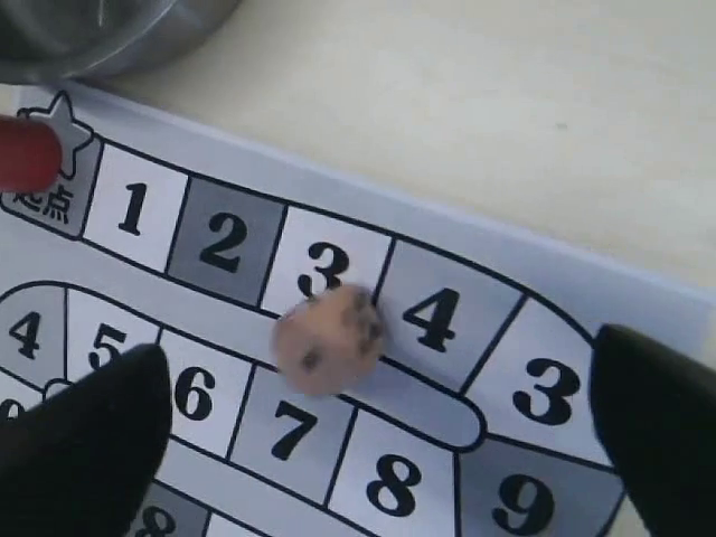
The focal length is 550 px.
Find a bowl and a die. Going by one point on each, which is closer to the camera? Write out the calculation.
Bowl: at (53, 39), depth ≈ 24.7 cm
Die: at (329, 338), depth ≈ 18.8 cm
Compare the depths: 18.8 < 24.7
Closer to the camera: die
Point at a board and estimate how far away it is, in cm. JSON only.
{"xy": [177, 234], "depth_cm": 23.3}
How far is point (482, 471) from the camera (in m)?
0.20
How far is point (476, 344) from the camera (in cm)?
19.4
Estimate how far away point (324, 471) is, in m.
0.22
